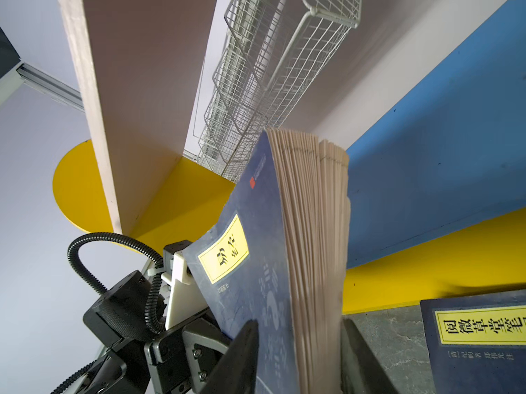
Suppose the robot picks up the yellow label at <505, 325>, then the top book at <268, 229>. Which way does its hand move between the picks, left or right?
Left.

With a horizontal ruler's zero at the left edge of the photo, which has the smaller reading, the yellow label at <505, 325> or the top book at <268, 229>?
The top book.

Imagine walking toward the camera from a point far beyond both objects along its line of sight. Which would you reach first, the top book at <268, 229> or the yellow label at <505, 325>?
The yellow label.

If the rule is 'grab the yellow label at <505, 325> unless it is farther from the camera than the top book at <268, 229>', should the yellow label at <505, 325> be grabbed?
No.

Which side of the photo, bottom or top, should a crop start from so that the yellow label at <505, 325> disappears before the top book at <268, 229>?
Bottom.

